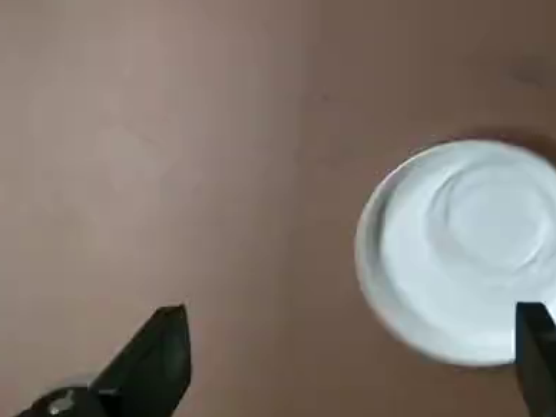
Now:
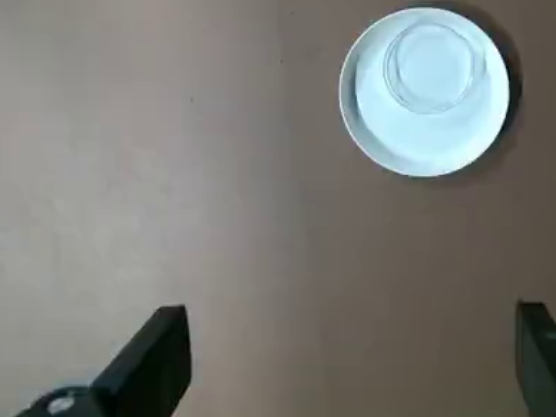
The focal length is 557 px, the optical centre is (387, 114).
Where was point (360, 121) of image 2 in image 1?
[379, 265]
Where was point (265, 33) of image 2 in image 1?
[282, 119]
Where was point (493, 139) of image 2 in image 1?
hidden
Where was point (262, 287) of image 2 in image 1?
out of view
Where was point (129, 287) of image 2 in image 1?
[47, 377]
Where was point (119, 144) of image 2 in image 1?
[68, 206]
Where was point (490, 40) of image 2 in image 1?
out of view
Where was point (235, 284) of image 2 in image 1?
hidden
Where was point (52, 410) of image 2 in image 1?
on the gripper
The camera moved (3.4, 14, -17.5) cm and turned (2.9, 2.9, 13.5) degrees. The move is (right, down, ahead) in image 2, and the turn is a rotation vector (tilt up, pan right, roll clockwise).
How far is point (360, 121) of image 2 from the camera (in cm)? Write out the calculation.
Same point in image 1: (379, 265)
Lens distortion: small
Corrected for the turn = (379, 265) rotated by (-2.9, -2.9, -13.5) degrees = (390, 297)
Shift in y = 297 - 121 = 176 px
Pixels from centre = 297 - 114 = 183 px
Depth = (focal length · move down - pixels from centre · move ahead) / shift = (557 · 14 - 183 · (-17.5)) / 176 = (7798 - (-3202.5)) / 176 = 11000.5 / 176 = 62.5 cm
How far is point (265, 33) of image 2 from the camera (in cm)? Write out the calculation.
Same point in image 1: (282, 119)
Lens distortion: small
Corrected for the turn = (282, 119) rotated by (-2.9, -2.9, -13.5) degrees = (260, 175)
Shift in y = 175 - 33 = 142 px
Pixels from centre = 175 - 114 = 61 px
Depth = (focal length · move down - pixels from centre · move ahead) / shift = (557 · 14 - 61 · (-17.5)) / 142 = (7798 - (-1067.5)) / 142 = 8865.5 / 142 = 62.4 cm
